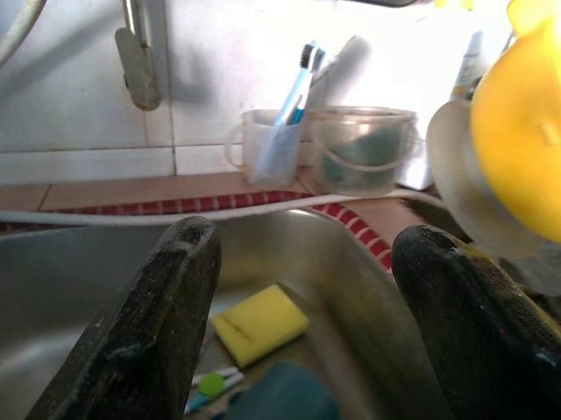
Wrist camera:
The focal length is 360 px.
**Question:** camera to the sponge distance pls
Tell me briefly.
**Answer:** From the lens, the sponge is about 39.8 cm away.

**Question:** How much is the width of the sponge? Tell me briefly.
**Answer:** The sponge is roughly 9.1 cm across.

